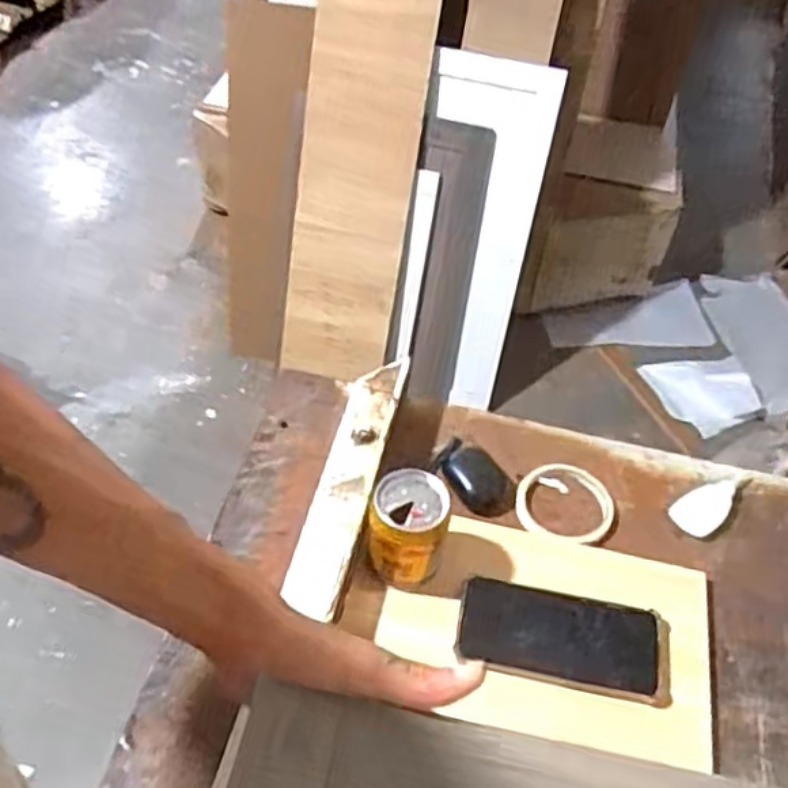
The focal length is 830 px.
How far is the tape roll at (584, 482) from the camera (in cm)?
77.5
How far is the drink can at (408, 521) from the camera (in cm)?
68.1
